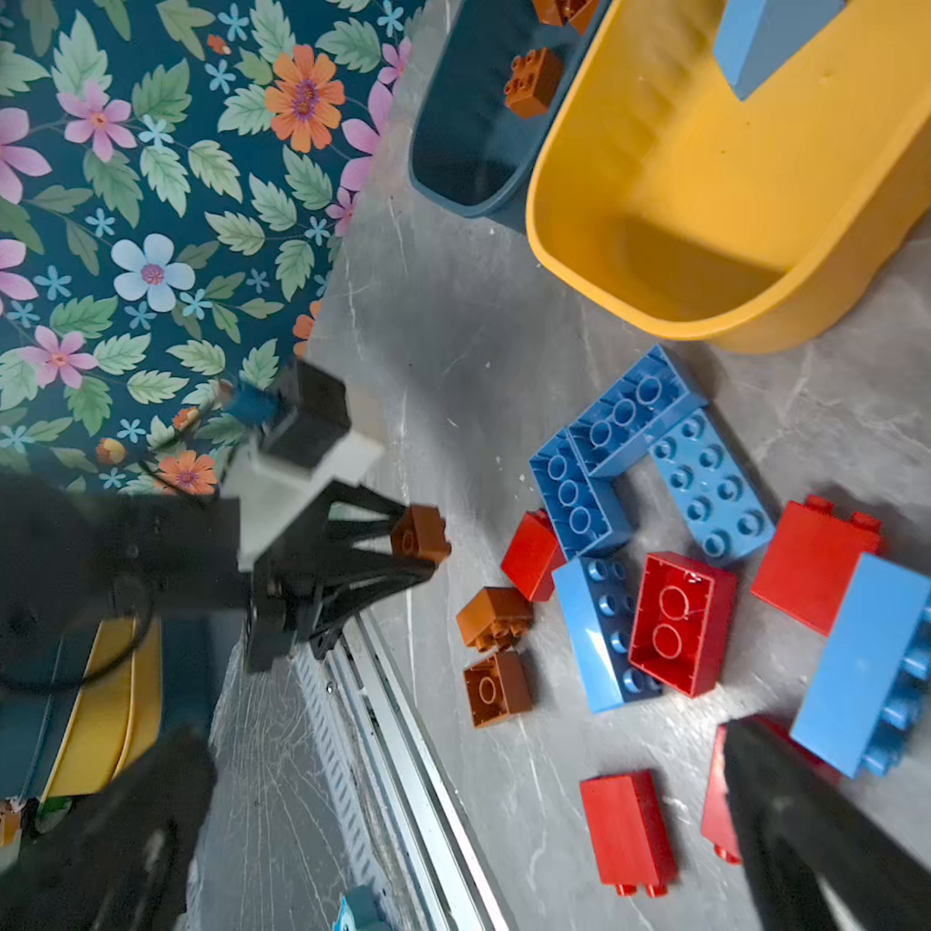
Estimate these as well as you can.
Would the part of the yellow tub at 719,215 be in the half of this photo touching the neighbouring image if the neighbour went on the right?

yes

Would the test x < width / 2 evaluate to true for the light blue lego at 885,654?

no

